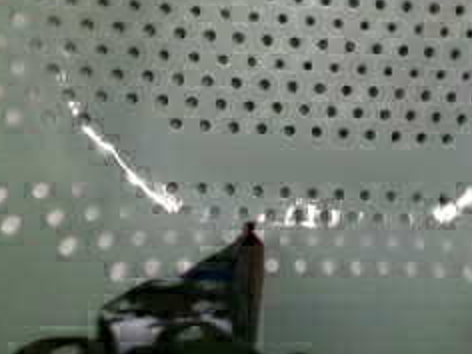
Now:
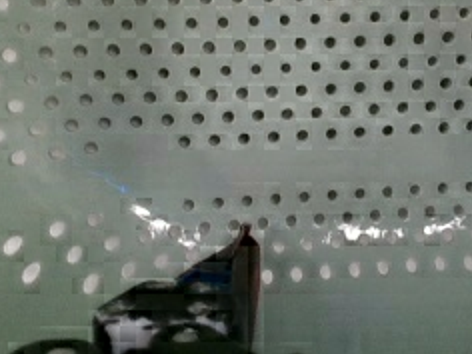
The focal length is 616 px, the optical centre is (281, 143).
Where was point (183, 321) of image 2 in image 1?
on the gripper
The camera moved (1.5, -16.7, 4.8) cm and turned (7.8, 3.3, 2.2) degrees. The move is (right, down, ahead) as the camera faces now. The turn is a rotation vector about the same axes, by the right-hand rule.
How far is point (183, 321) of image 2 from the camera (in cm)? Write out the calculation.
In image 1: it moves with the camera, so can't triangulate
Depth by eye ≈ 10.7 cm
